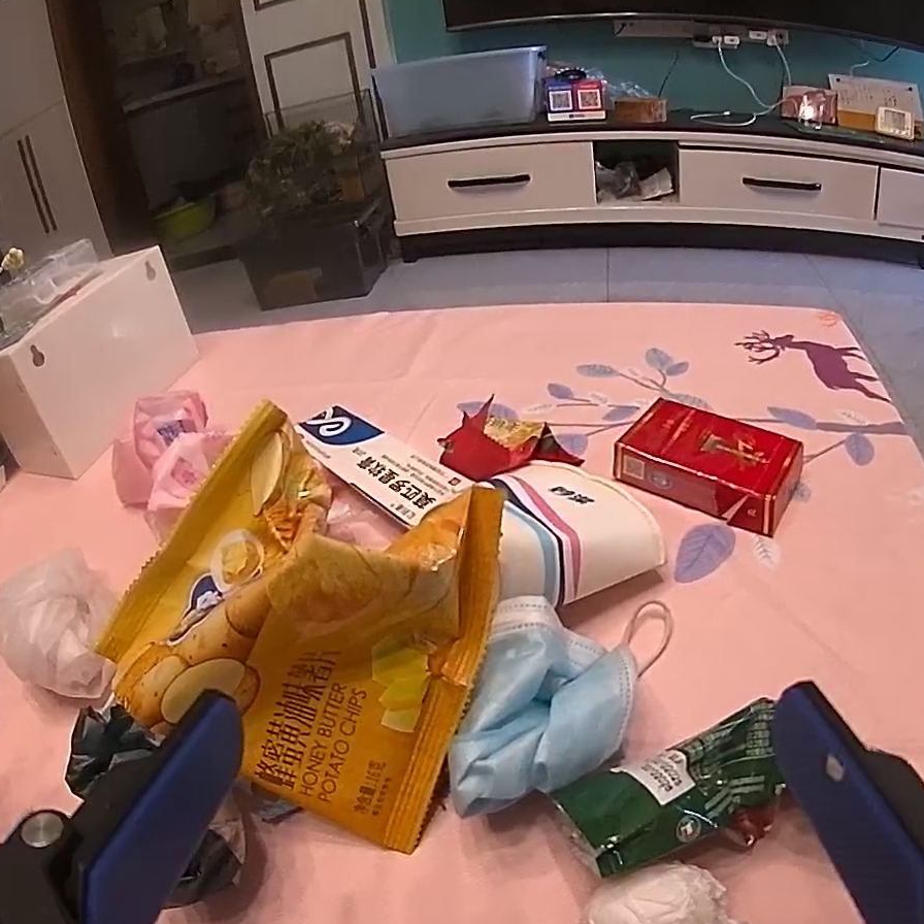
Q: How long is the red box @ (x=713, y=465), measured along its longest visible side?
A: 9.6 cm
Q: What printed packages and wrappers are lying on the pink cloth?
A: There is a potato chip bag, a green wrapper, a crumpled red wrapper, a red box and a white box with a blue end.
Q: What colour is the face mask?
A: The face mask is light blue.
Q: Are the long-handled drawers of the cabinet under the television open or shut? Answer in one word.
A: Shut
